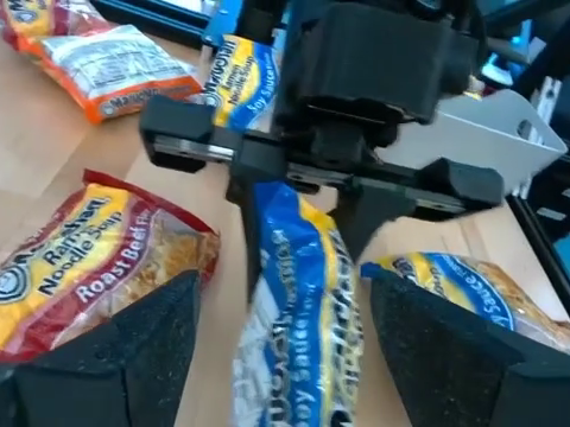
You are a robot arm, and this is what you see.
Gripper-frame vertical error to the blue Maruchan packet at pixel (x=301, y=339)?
28 millimetres down
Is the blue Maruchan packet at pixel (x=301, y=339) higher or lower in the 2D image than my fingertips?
lower
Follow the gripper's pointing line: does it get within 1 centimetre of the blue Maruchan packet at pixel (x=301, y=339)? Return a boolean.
false
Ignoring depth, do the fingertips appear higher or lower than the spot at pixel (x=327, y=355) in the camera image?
higher
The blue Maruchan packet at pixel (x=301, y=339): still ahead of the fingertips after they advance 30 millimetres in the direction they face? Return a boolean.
false
